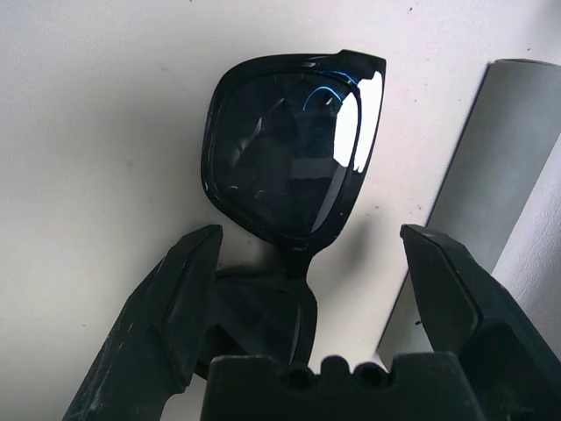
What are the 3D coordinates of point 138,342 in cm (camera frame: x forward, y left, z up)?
(7.3, 3.0, -2.9)

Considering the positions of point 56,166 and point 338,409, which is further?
point 56,166

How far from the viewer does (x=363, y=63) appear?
0.342 ft

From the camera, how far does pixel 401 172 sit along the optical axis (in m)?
0.14

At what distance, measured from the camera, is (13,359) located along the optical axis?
4.83 inches

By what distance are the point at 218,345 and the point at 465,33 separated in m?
0.15

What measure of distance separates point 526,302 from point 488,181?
10.5 cm

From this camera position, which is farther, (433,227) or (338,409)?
(433,227)

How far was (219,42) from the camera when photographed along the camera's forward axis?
0.10 m

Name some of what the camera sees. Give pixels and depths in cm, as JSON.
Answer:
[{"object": "case", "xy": [492, 176], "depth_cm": 13.9}]

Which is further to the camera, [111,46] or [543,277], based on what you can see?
[543,277]

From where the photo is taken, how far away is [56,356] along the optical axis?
12.8cm

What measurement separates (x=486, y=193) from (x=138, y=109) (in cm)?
13.4

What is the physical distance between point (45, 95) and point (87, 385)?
76mm

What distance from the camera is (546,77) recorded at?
12.5 centimetres

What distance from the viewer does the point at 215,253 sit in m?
0.12

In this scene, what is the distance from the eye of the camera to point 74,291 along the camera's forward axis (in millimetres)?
120

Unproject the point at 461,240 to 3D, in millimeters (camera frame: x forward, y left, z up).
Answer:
(144, -78, -13)
